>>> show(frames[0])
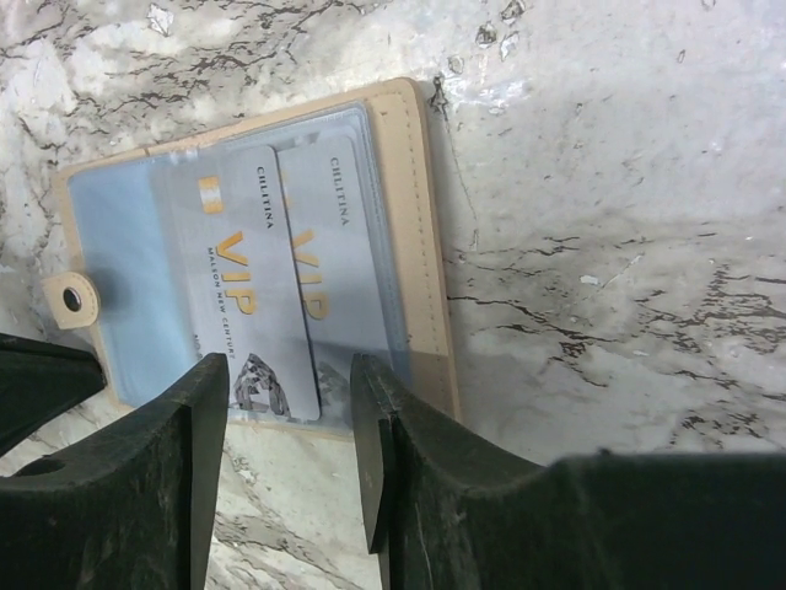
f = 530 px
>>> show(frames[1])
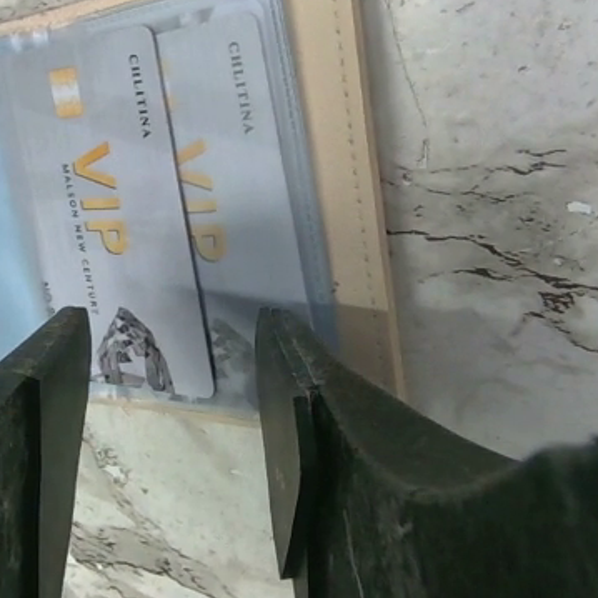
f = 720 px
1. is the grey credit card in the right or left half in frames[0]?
Left
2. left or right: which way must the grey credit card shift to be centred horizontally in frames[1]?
Right
